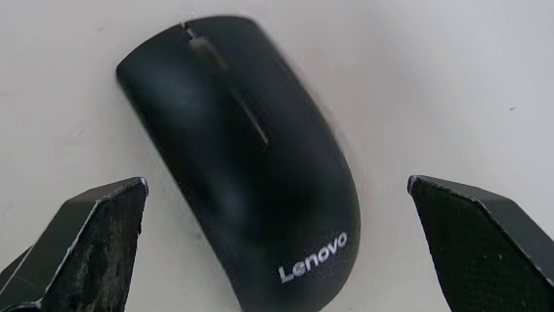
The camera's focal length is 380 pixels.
Input: Measure the glossy mouse cover located at column 246, row 144 for me, longest side.
[1] 4.1 in
[2] 2.6 in
[3] 1.7 in
Output: 1
Input: how wide the glossy mouse cover located at column 246, row 144 is?
[1] 2.2 in
[2] 1.1 in
Output: 1
Input: How far is the glossy mouse cover located at column 246, row 144 from me, looking through this camera?
[1] 8.4 in
[2] 4.5 in
Output: 2
